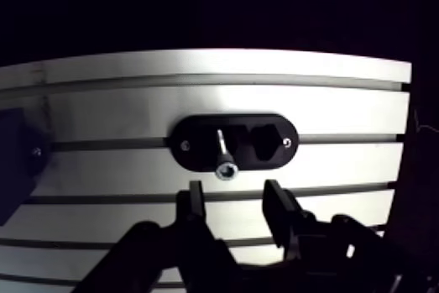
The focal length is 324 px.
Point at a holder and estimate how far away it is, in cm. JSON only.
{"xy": [242, 126], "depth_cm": 24.6}
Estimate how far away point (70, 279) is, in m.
0.313
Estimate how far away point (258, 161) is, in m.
0.251
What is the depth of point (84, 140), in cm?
26.0
